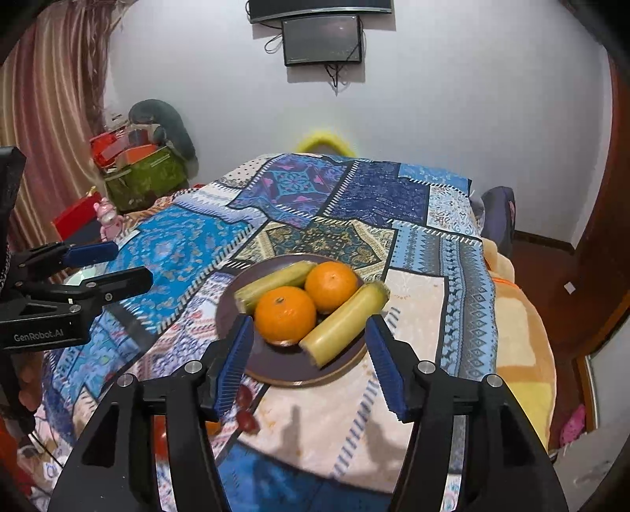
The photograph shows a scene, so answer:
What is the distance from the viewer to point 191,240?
1.319ft

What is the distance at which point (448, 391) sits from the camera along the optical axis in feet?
0.203

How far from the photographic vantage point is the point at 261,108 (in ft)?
3.911

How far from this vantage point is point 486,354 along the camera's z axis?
22.6 cm

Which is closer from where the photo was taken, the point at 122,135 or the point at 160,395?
the point at 160,395

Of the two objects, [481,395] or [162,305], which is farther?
[162,305]

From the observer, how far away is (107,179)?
115.2cm

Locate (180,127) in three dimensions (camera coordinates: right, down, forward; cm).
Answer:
(-81.9, -86.7, 124.8)

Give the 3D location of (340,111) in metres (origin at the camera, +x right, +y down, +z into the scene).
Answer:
(0.174, -0.804, 1.124)

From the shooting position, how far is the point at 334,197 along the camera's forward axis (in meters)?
0.531

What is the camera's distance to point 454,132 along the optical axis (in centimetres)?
101.1

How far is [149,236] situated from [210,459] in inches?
18.30

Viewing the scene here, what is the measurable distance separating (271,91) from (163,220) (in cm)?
109.1

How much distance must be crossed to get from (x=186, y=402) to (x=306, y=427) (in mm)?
182

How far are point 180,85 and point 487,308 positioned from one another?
1.832m

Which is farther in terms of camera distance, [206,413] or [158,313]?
[158,313]

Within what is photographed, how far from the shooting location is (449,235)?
413 mm

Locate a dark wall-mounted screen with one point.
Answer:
(322, 39)
